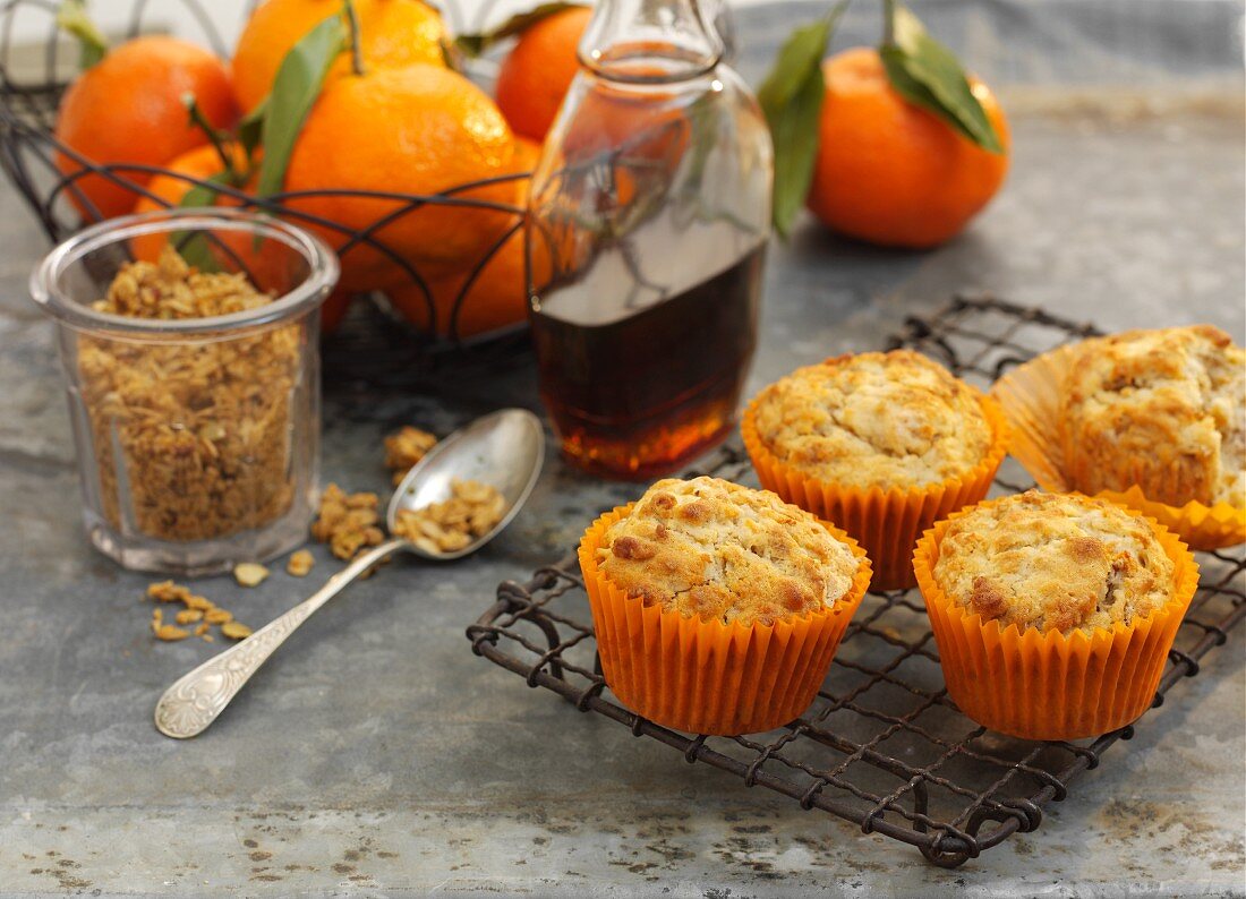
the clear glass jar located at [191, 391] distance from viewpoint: 651 mm
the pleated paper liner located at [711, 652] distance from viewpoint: 571 mm
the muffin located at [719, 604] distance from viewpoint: 573 mm
